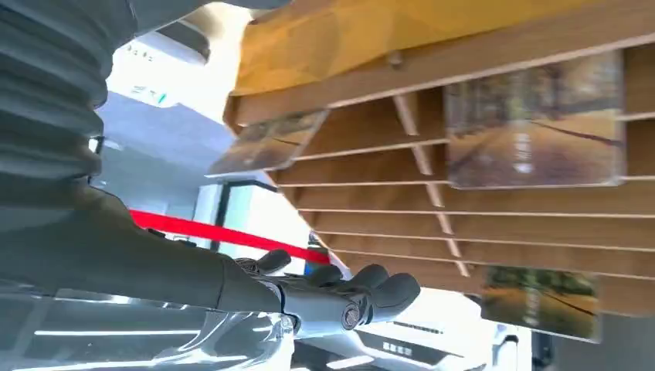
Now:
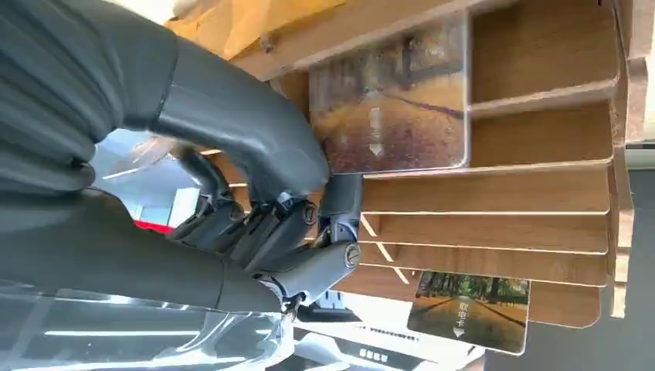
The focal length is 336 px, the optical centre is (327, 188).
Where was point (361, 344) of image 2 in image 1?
[383, 337]
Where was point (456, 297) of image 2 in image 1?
[523, 289]
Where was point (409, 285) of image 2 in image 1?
[469, 278]
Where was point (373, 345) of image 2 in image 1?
[396, 339]
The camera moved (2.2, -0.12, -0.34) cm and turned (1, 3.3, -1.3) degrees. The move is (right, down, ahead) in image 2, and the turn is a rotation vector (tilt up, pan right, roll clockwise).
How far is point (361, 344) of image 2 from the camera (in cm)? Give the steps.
Match in image 1: (383, 337)
Lens distortion: small
Without the rotation = (383, 337) rotated by (-1, -3.3, 1.3) degrees = (360, 344)
Disparity in x = 360 - 361 = -1 px, too small to triangulate
Depth ≈ 539.9 cm
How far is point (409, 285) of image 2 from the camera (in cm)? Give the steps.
Match in image 1: (469, 278)
Lens distortion: small
Without the rotation = (469, 278) rotated by (-1, -3.3, 1.3) degrees = (445, 285)
Disparity in x = 445 - 409 = 36 px
Pixels from centre = 445 - 327 = 118 px
Depth = (focal length × move right - pixels from centre × move ahead) / disparity = (336 × 2.2 - 118 × (-0.34)) / 36 = (739.2 - (-40.12)) / 36 = 779.32 / 36 = 21.6 cm
